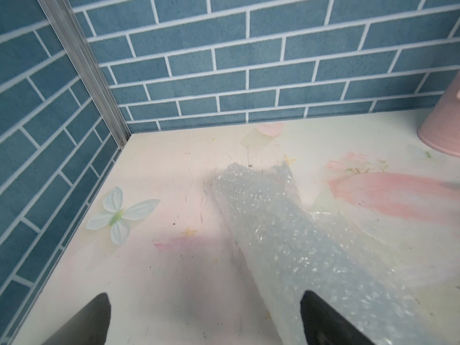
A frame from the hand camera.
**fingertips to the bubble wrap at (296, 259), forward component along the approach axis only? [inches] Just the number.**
1.7

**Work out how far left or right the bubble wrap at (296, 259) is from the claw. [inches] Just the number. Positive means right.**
2.7

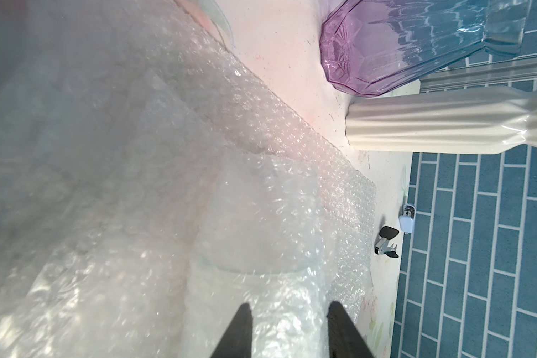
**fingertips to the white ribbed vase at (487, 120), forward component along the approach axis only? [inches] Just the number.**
5.5

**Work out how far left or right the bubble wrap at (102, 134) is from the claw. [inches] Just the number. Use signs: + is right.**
-3.2

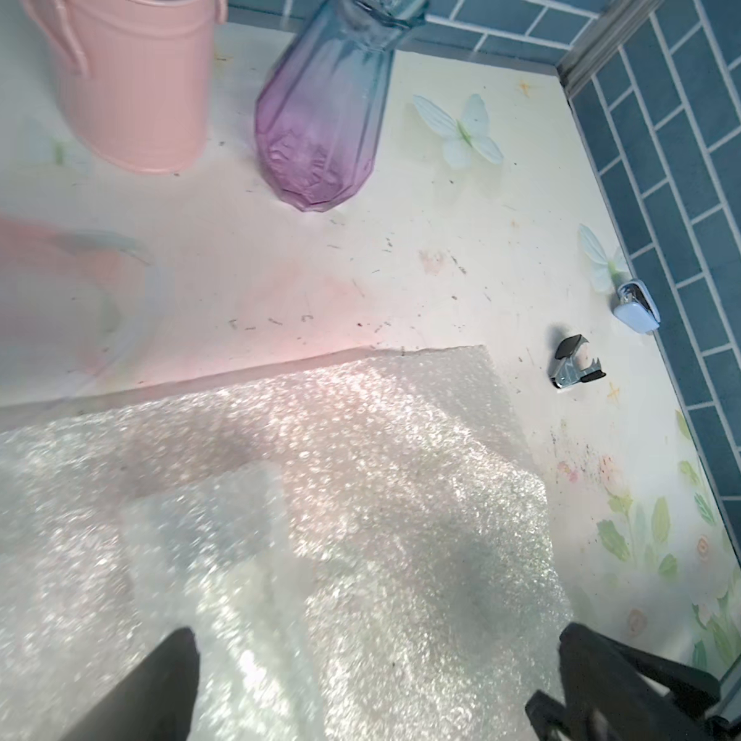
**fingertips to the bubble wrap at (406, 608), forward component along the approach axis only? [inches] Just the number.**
5.7

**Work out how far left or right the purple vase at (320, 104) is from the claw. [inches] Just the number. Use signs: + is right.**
-1.5

